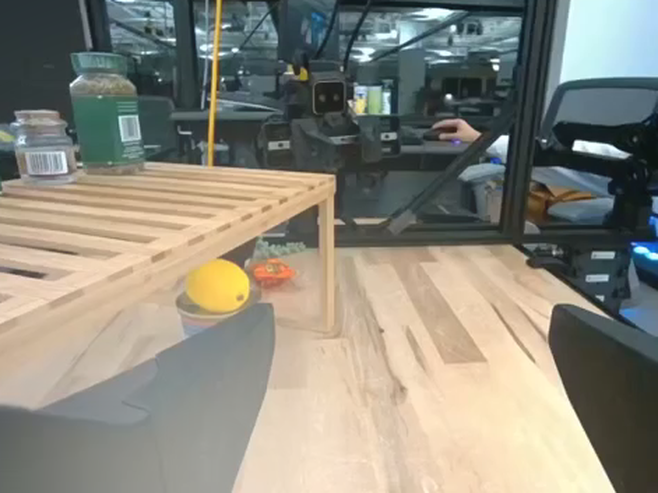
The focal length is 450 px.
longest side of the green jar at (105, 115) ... 11.2 cm
